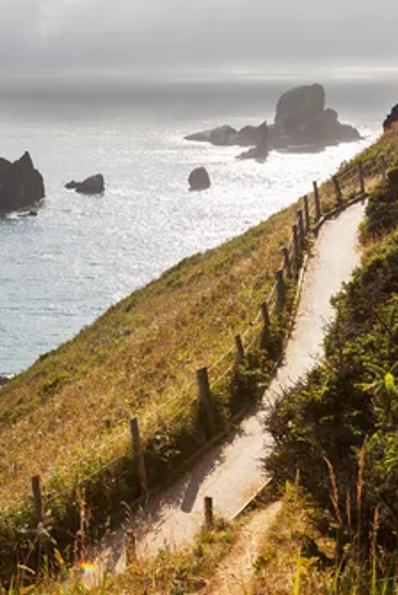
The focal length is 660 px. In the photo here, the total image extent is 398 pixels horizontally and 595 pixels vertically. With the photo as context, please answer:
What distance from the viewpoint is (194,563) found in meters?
12.5

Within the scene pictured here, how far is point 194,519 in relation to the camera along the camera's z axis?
49.4ft

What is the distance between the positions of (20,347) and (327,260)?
4053 cm

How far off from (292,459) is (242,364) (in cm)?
923

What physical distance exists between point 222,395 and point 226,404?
272 millimetres

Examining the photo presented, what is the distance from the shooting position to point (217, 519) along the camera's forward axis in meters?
14.6

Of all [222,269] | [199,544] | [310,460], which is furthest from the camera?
[222,269]

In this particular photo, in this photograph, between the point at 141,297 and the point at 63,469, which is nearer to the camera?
the point at 63,469

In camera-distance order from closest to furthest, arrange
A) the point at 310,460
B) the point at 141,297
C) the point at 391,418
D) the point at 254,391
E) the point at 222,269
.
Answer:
the point at 391,418 → the point at 310,460 → the point at 254,391 → the point at 222,269 → the point at 141,297

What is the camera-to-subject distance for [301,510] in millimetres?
13376

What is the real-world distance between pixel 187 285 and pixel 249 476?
26.6m

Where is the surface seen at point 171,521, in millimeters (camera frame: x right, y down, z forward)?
(-629, 4819, 15087)

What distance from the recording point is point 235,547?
1318cm

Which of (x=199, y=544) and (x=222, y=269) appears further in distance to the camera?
(x=222, y=269)

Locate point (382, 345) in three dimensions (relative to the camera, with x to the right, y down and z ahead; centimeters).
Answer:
(276, 69, 1037)

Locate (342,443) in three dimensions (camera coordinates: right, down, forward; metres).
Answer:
(2.15, 2.17, 10.57)

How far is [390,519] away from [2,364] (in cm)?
5578

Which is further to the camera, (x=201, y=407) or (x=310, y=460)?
(x=201, y=407)

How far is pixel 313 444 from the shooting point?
10648 mm

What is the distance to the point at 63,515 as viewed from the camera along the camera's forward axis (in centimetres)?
1490

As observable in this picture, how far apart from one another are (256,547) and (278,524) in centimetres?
77

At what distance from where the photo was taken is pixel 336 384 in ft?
36.5

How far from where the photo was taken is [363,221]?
116 feet
